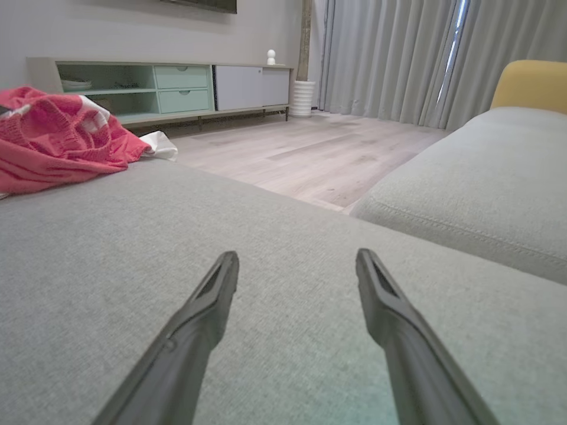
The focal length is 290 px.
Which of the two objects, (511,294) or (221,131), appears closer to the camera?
(511,294)

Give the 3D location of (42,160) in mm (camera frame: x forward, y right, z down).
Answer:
(294, -239, -52)

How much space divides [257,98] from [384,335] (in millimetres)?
2760

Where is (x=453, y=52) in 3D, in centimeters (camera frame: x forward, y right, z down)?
(288.9, 166.9, -157.1)

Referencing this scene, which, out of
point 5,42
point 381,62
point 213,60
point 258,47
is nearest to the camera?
point 5,42

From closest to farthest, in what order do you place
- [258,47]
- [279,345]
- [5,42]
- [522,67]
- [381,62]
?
1. [279,345]
2. [5,42]
3. [522,67]
4. [258,47]
5. [381,62]

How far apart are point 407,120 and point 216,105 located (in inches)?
85.48

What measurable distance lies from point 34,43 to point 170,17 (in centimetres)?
92.5

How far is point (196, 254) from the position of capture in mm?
204

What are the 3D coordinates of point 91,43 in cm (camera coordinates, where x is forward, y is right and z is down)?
(191.0, -120.8, -106.2)

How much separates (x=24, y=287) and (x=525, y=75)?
2.755 meters

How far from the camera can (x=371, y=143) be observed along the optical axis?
91.53 inches

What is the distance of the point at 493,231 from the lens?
1.174ft

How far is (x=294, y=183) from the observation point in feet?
4.769

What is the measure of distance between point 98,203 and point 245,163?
4.792 feet

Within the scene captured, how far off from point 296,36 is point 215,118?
1348 millimetres

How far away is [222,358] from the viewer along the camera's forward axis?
0.419ft

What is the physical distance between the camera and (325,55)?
3.690 m

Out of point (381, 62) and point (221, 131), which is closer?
point (221, 131)

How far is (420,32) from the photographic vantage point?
9.886 feet

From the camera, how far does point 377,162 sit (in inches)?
72.25

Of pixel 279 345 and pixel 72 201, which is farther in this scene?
pixel 72 201

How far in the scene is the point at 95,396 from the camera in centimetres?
11.1
